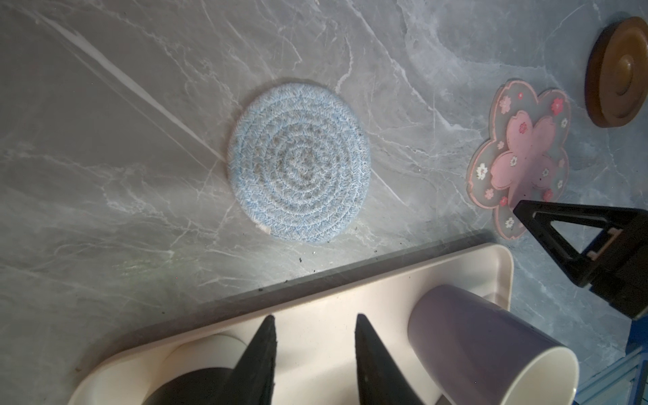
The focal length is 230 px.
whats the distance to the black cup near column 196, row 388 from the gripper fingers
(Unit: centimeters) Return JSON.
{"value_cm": 8.3}
